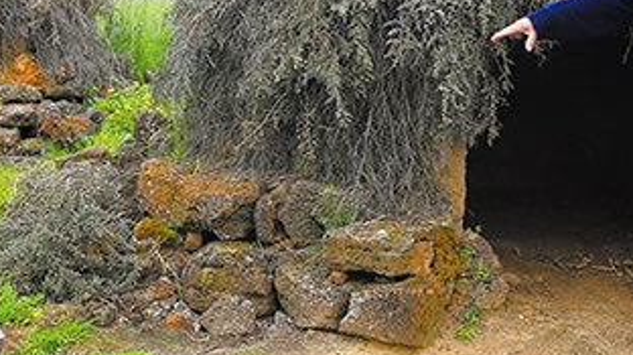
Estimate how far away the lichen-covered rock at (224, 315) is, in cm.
518.4
